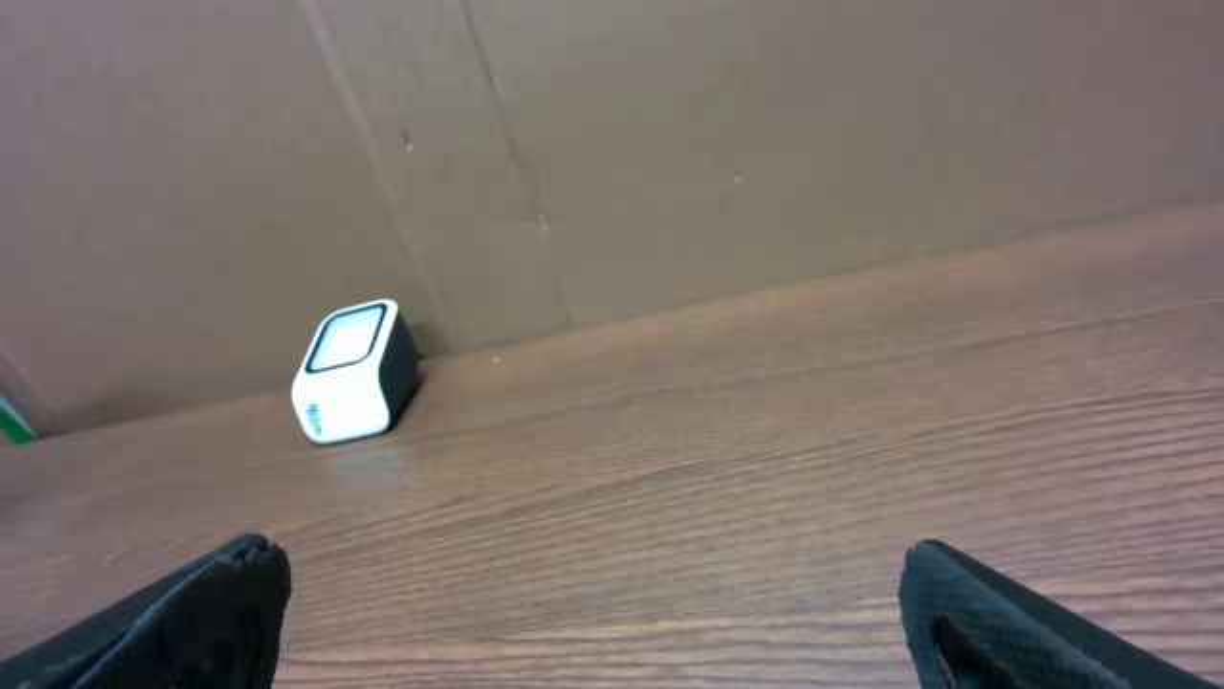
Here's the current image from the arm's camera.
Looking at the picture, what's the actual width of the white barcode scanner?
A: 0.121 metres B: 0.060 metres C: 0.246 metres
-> A
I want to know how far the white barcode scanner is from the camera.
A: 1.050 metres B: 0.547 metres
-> B
